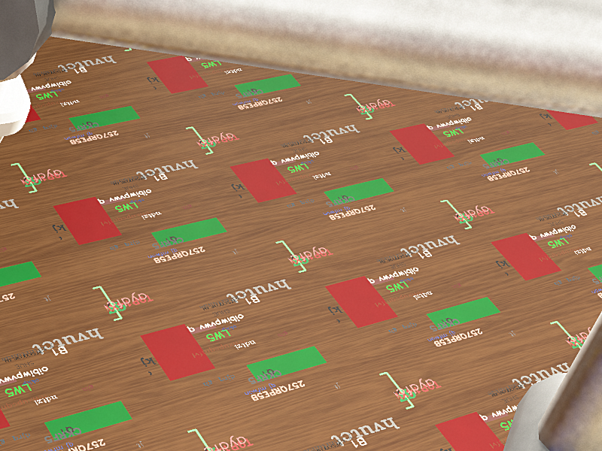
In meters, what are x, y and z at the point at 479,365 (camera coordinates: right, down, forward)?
(0.248, 0.195, 2.454)

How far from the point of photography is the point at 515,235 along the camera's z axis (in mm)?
2693

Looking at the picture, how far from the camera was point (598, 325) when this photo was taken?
1.12 m

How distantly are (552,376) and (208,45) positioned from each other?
1.268 feet

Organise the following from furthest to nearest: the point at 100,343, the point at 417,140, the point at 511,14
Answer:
the point at 417,140
the point at 100,343
the point at 511,14

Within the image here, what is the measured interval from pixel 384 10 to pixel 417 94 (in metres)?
1.98

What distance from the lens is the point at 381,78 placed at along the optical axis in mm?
1001

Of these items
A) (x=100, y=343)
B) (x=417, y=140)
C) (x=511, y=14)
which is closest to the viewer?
(x=511, y=14)

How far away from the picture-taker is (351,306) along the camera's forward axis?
2509 millimetres

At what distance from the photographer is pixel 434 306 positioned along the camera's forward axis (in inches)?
99.87

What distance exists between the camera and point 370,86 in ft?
9.66

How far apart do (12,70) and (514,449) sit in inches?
16.97

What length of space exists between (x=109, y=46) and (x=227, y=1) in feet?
6.44

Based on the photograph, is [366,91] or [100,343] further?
[366,91]

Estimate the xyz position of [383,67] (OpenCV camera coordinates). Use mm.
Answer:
(46, -89, 990)

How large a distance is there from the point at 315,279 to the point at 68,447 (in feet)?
1.61

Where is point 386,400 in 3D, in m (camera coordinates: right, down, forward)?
(0.114, 0.235, 2.372)

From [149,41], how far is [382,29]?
136 millimetres

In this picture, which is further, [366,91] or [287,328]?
[366,91]

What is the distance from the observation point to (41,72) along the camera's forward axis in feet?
9.30

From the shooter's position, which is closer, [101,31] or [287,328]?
[101,31]

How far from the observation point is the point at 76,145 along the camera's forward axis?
2.70 meters

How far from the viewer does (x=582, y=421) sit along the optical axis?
1137 mm
